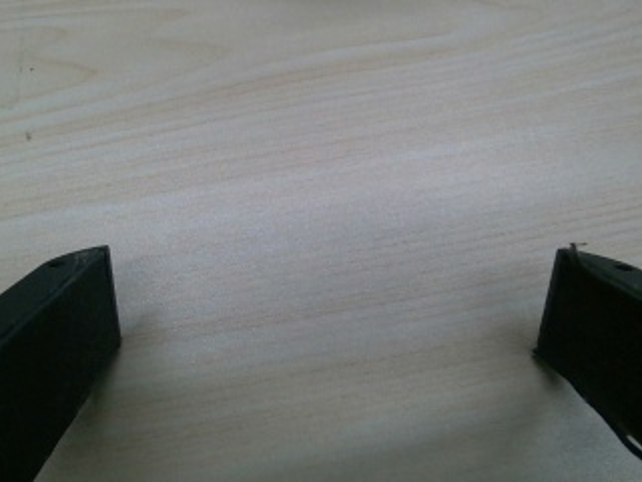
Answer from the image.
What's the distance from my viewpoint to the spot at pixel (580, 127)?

0.130 metres

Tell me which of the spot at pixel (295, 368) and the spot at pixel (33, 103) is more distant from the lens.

the spot at pixel (33, 103)

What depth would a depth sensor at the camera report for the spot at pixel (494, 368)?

0.097 metres

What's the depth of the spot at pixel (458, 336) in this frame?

0.100 metres

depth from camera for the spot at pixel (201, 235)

0.107 metres

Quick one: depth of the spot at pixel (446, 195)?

0.117 metres

